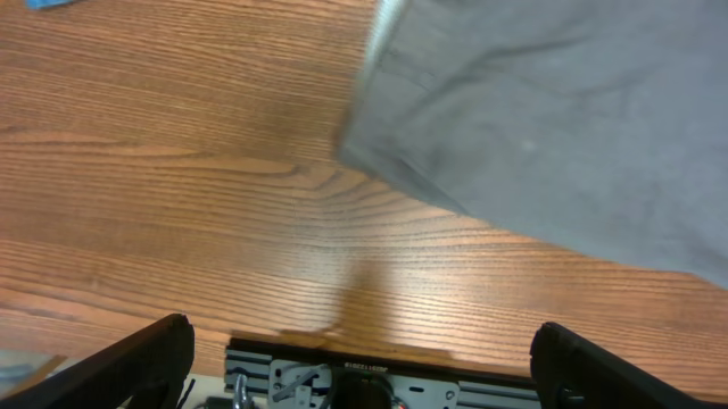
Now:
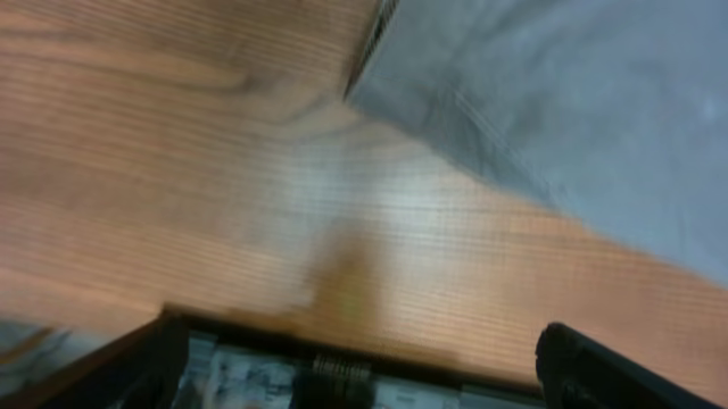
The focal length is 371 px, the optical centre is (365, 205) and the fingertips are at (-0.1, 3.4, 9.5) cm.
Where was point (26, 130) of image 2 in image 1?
[165, 210]
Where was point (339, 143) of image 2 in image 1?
[350, 197]
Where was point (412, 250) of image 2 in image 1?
[409, 266]
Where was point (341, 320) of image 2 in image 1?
[362, 330]
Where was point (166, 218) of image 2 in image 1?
[242, 261]
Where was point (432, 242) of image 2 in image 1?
[424, 259]
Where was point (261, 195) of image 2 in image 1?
[302, 237]
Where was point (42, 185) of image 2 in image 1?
[165, 247]
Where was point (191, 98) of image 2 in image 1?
[263, 180]
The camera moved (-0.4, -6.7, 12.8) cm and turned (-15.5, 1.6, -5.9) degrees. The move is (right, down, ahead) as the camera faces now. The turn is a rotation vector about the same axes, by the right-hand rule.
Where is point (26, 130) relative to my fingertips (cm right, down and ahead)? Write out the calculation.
Same point in image 1: (165, 210)
Lens distortion: small
With the camera's turn undone = (165, 210) rotated by (15.5, -1.6, 5.9) degrees = (149, 84)
Shift in x = 149 - 26 = 123 px
Pixels from centre = 149 - 365 = -216 px
Depth = (focal length × move right - pixels from centre × move ahead) / shift = (371 × (-0.4) - (-216) × 12.8) / 123 = (-148.4 - (-2764.8)) / 123 = 2616.4 / 123 = 21.3 cm
Right of the camera ≈ -19.7 cm
Down from the camera ≈ -4.4 cm
From the fingertips = (right, down, depth) - fingertips = (-19.7, -4.4, 21.3) - (-0.1, 3.4, 9.5) = (-19.6, -7.8, 11.8) cm
Between the fingers? no
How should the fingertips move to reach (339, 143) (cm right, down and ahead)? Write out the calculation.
Same point in image 1: (350, 197)
Lens distortion: small
With the camera's turn undone = (350, 197) rotated by (15.5, -1.6, 5.9) degrees = (345, 91)
Shift in y = 91 - 143 = -52 px
Pixels from centre = 91 - 205 = -114 px
Depth = (focal length × move down - pixels from centre × move ahead) / shift = (371 × (-6.7) - (-114) × 12.8) / (-52) = (-2485.7 - (-1459.2)) / (-52) = -1026.5 / (-52) = 19.7 cm
Right of the camera = (x - centre x) × depth / focal length = (339 - 365) × 19.7 / 371 = -1.4 cm
Down from the camera = (y - centre y) × depth / focal length = (143 - 205) × 19.7 / 371 = -3.3 cm
From the fingertips = (right, down, depth) - fingertips = (-1.4, -3.3, 19.7) - (-0.1, 3.4, 9.5) = (-1.3, -6.7, 10.2) cm
Between the fingers? no
